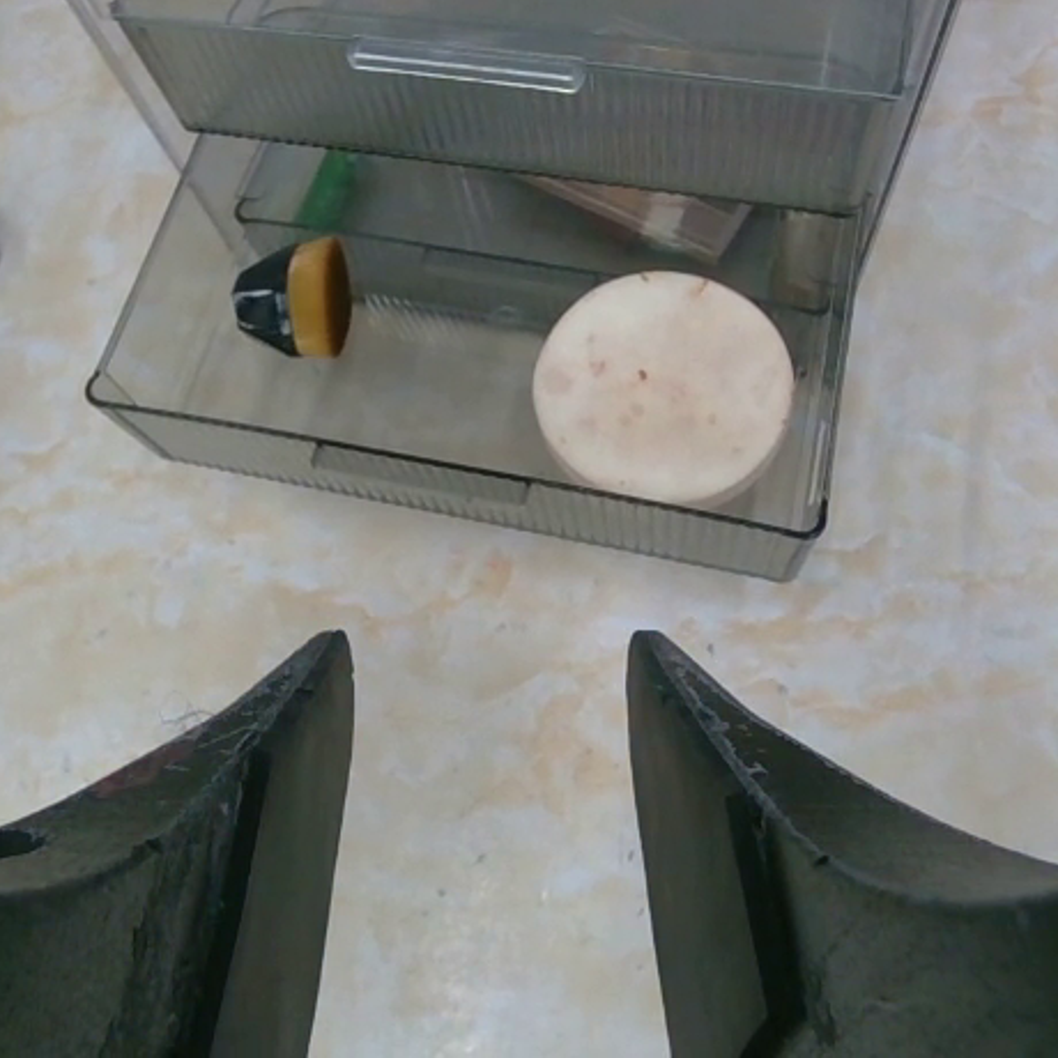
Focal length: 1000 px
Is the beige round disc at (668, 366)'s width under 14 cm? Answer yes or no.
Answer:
Yes.
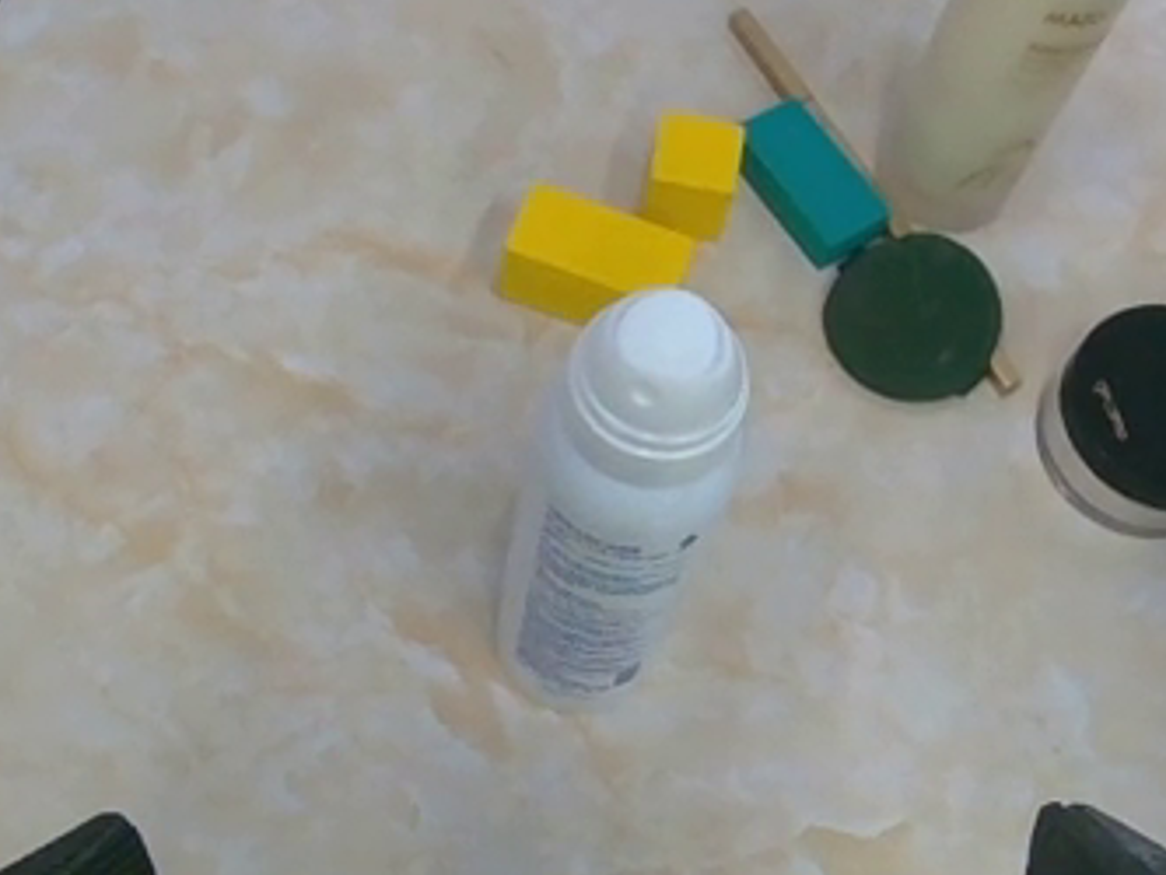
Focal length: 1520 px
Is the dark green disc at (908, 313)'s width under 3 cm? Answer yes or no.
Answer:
No.
